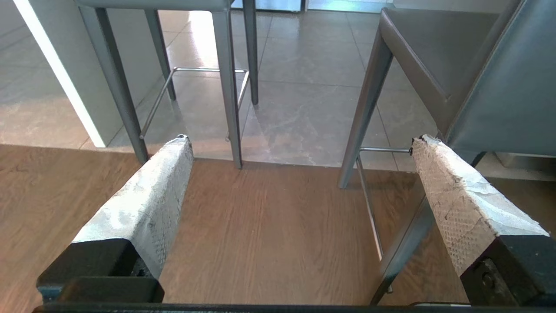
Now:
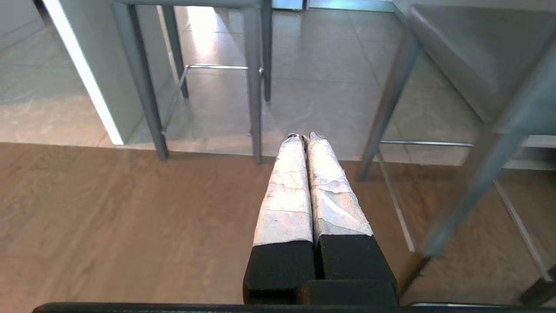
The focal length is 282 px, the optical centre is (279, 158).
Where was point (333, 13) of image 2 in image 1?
[332, 15]
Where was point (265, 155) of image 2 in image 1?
[247, 160]
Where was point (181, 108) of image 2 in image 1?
[167, 110]
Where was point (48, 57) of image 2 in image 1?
[42, 58]
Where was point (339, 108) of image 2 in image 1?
[327, 113]
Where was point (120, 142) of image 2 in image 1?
[101, 145]
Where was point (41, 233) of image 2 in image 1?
[12, 236]
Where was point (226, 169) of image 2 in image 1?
[205, 174]
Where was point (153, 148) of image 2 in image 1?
[133, 151]
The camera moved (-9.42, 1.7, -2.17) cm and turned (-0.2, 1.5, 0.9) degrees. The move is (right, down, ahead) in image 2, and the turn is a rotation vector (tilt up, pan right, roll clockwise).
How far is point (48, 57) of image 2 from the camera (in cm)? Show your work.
Same point in image 1: (42, 58)
Lens distortion: small
With the camera's turn undone = (42, 58) rotated by (0.2, -1.5, -0.9) degrees = (27, 58)
Shift in x = 27 − 48 = -21 px
Pixels from centre = 27 − 279 = -252 px
Depth = (focal length × move right − pixels from centre × move ahead) / shift = (282 × (-9.42) − (-252) × (-2.17)) / (-21) = (-2656.44 − 546.84) / (-21) = -3203.28 / (-21) = 152.5 cm
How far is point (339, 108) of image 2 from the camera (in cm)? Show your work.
Same point in image 1: (327, 113)
Lens distortion: small
With the camera's turn undone = (327, 113) rotated by (0.2, -1.5, -0.9) degrees = (319, 111)
Shift in x = 319 − 339 = -20 px
Pixels from centre = 319 − 279 = 40 px
Depth = (focal length × move right − pixels from centre × move ahead) / shift = (282 × (-9.42) − 40 × (-2.17)) / (-20) = (-2656.44 − (-86.8)) / (-20) = -2569.64 / (-20) = 128.5 cm
